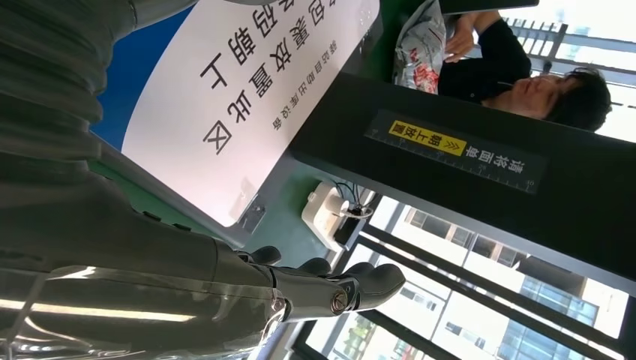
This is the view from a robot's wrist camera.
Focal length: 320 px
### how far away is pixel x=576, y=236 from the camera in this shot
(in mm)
312 millimeters

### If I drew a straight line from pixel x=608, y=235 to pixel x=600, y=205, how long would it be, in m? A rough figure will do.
0.03 meters

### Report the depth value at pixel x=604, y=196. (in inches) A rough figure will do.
13 inches

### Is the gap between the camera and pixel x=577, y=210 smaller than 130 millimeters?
no

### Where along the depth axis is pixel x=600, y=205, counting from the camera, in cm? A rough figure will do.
32 centimeters

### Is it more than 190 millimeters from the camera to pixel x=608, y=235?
yes

